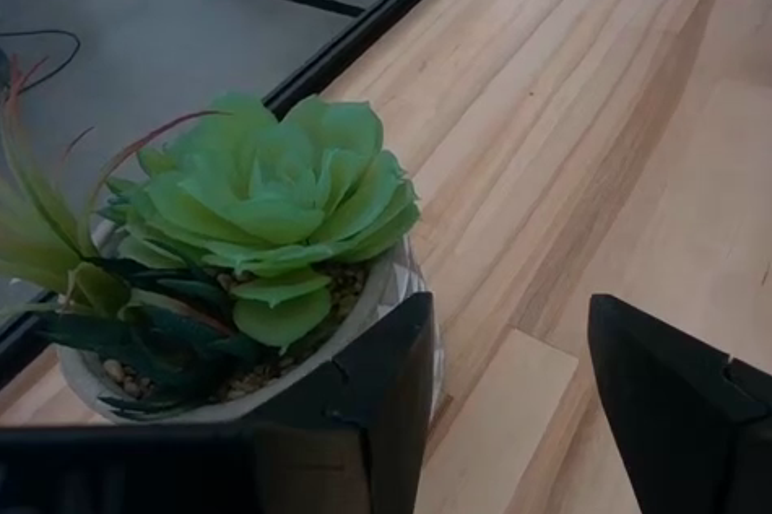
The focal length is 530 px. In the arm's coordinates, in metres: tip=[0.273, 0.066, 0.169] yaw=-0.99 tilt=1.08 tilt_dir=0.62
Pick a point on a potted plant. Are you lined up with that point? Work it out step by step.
Potted plant: at (246, 264)
Where the gripper would land if lowered straight down: below the image
Gap right in the image ≈ -0.074 m
Gap up in the image ≈ 0.033 m
Image right, in the arm's axes = (cos(yaw), sin(yaw)) = (cos(-0.99), sin(-0.99)) = (0.549, -0.836)
Image up, in the arm's axes = (-sin(yaw), cos(yaw)) = (0.836, 0.549)
Move = gap right × image right + gap up × image up = -0.074 × (0.549, -0.836) + 0.033 × (0.836, 0.549) = (-0.013, 0.080) m
Goal = tip + move = (0.273, 0.066) + (-0.013, 0.080) = (0.260, 0.146) m
Length of the move = √((-0.013)² + 0.080²) = 0.081 m
Lined up (within 0.02 m)? 0.081 ≥ 0.02, so no
